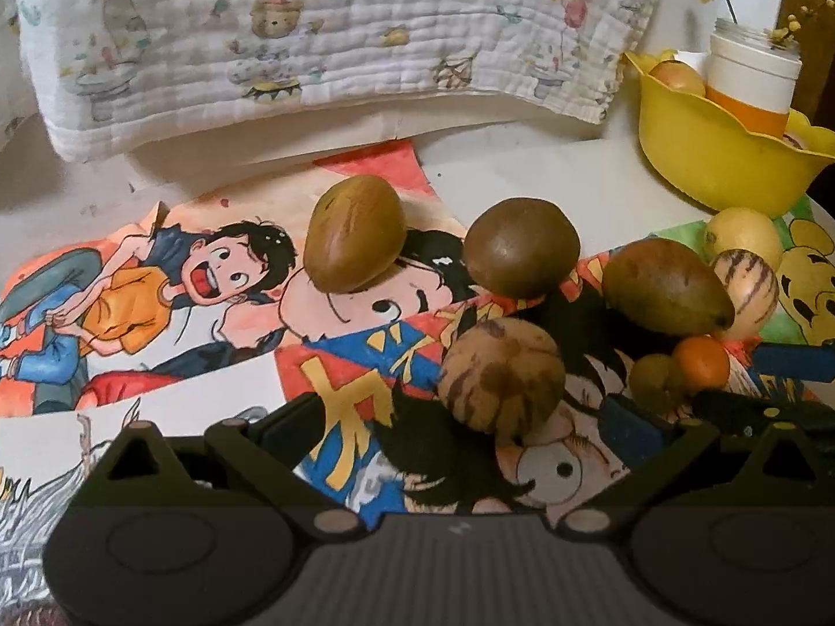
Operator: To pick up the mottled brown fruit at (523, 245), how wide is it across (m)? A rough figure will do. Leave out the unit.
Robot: 0.06
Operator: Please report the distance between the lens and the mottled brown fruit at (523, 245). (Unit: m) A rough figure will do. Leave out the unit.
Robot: 0.22
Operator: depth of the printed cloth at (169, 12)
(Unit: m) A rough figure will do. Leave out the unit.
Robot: 0.14
